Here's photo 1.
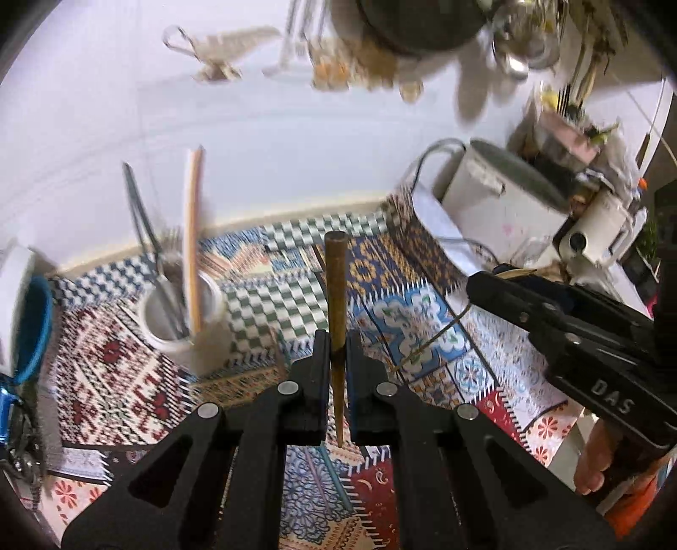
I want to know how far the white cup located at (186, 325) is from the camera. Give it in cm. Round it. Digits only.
24

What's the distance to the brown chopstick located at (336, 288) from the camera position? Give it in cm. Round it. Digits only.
10

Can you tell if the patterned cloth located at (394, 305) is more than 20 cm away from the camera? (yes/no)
yes

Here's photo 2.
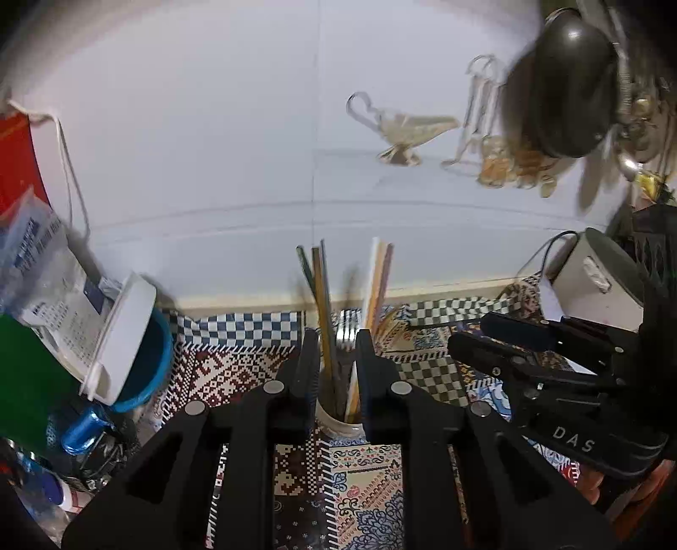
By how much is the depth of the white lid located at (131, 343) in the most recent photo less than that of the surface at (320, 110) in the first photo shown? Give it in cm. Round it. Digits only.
10

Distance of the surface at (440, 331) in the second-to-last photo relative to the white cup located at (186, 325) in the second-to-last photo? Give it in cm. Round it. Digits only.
33

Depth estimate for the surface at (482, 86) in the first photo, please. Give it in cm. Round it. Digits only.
35

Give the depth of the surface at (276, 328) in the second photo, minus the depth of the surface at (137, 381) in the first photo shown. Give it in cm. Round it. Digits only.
16

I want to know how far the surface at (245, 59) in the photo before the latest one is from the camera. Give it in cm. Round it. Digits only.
20

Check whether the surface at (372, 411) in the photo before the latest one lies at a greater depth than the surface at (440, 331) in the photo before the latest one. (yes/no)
no

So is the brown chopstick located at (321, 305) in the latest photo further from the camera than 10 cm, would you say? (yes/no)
yes

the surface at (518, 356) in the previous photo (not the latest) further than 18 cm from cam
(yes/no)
yes

